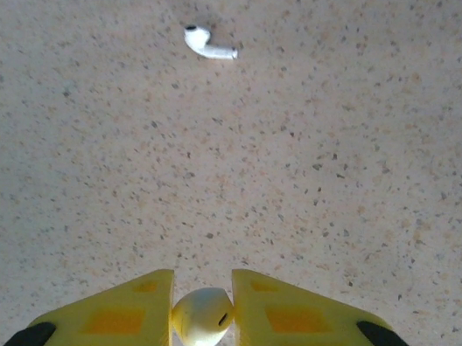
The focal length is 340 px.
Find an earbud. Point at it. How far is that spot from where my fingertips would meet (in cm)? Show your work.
Where the fingertips would meet: pixel (203, 286), depth ~ 9.3 cm
Earbud: pixel (198, 36), depth ~ 18.7 cm
Forward = object depth - fingertip depth = 18.7 - 9.3 = 9.4 cm
Right of the fingertips ~ -0.1 cm
Down from the fingertips ~ -10.2 cm
Total distance = sqrt(forward**2 + right**2 + down**2) = sqrt(9.4**2 + (-0.1)**2 + (-10.2)**2) = 13.9 cm
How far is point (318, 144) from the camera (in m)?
0.176
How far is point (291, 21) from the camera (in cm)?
18.1
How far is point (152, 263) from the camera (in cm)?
21.1
